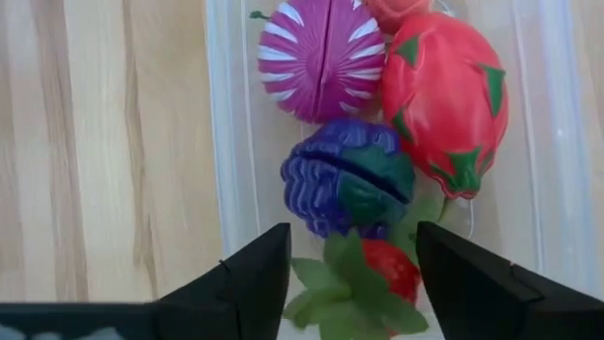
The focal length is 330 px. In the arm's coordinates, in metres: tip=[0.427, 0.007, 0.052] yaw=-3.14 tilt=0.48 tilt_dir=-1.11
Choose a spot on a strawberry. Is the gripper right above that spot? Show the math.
Strawberry: pixel (386, 274)
Going straight down, the gripper lands at: (353, 235)
Offset right in the image ≈ 0.012 m
Offset up in the image ≈ -0.010 m
Image right, in the arm's axes = (cos(yaw), sin(yaw)) = (cos(-3.14), sin(-3.14)) = (-1.000, -0.002)
Image up, in the arm's axes = (-sin(yaw), cos(yaw)) = (0.002, -1.000)
Move = offset right × image right + offset up × image up = 0.012 × (-1.000, -0.002) + (-0.010) × (0.002, -1.000) = (-0.012, 0.010) m
Target = tip + move = (0.427, 0.007) + (-0.012, 0.010) = (0.415, 0.017) m
Distance to move = √((-0.012)² + 0.010²) = 0.016 m
Lined up (within 0.02 m)? 0.016 < 0.02, so yes
